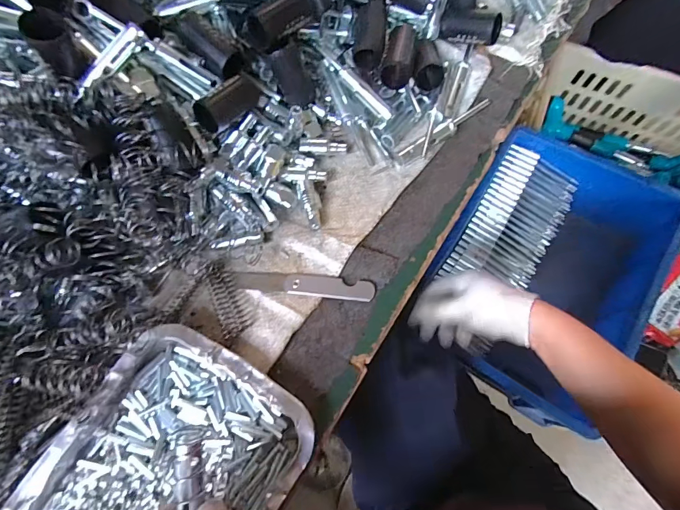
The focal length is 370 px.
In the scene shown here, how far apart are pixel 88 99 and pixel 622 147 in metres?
1.116

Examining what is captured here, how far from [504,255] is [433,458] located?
1.130 ft

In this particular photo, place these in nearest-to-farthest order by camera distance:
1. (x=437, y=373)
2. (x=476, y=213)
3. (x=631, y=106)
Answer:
1. (x=437, y=373)
2. (x=476, y=213)
3. (x=631, y=106)

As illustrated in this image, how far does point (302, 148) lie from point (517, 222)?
40.3 centimetres

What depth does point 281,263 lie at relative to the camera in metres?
0.386

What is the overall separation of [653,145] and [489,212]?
654mm

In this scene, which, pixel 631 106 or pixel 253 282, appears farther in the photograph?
pixel 631 106

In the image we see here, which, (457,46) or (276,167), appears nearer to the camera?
(276,167)

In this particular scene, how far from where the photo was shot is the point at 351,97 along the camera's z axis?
16.79 inches

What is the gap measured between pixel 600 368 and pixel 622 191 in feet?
1.362

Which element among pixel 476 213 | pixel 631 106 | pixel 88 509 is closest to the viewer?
pixel 88 509

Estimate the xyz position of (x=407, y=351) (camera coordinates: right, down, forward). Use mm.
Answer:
(79, 113, 433)

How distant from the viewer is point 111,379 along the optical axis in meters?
0.313

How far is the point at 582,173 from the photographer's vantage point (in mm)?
643

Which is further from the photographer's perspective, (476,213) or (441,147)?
(476,213)

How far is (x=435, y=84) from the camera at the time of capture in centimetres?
42.4

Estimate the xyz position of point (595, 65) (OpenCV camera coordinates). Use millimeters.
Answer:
(561, -415, 823)

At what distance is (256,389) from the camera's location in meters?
0.327

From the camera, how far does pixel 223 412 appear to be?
32.6cm

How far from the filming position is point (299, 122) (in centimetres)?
40.4

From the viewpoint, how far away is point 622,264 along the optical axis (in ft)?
2.141

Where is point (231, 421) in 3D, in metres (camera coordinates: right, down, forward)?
(-0.096, 0.147, 0.326)

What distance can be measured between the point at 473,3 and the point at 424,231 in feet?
0.916
